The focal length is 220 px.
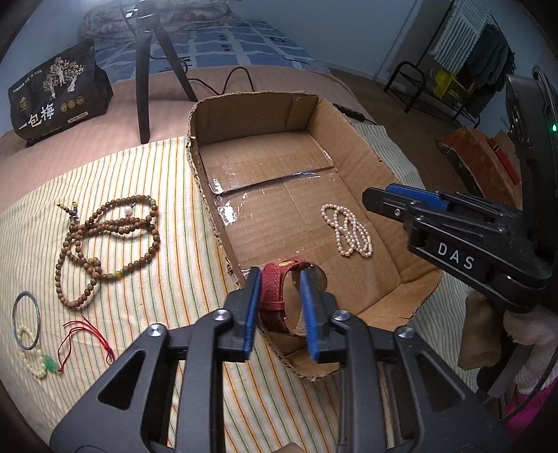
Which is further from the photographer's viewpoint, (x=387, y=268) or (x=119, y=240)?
(x=387, y=268)

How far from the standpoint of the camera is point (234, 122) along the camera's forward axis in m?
0.234

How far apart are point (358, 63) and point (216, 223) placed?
2.034 metres

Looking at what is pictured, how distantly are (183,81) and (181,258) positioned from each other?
0.901 ft

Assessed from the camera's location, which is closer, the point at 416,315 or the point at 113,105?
the point at 416,315

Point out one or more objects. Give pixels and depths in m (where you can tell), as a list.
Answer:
- red woven watch strap [276,296]: 0.125 m
- silver bangle [26,320]
- cream-white pearl necklace [349,234]
- red cord [101,337]
- cardboard box [394,244]: 0.212 m
- cloth [146,265]: 0.164 m

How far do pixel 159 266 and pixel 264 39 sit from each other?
89.5 cm

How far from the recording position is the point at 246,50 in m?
0.505

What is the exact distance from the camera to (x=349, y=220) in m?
0.227

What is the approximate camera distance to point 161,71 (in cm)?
36.2

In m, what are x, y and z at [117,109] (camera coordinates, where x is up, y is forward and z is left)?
(0.194, 0.261, 0.285)

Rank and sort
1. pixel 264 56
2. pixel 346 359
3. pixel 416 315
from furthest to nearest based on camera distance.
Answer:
pixel 264 56, pixel 416 315, pixel 346 359

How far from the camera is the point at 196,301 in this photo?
0.529 feet

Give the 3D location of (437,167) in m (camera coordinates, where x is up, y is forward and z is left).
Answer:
(0.326, 1.042, -0.983)

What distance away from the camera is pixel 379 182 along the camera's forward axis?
0.709 feet

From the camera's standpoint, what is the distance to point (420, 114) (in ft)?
4.793

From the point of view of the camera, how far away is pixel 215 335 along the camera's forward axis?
0.068m

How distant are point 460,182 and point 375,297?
58.04 inches
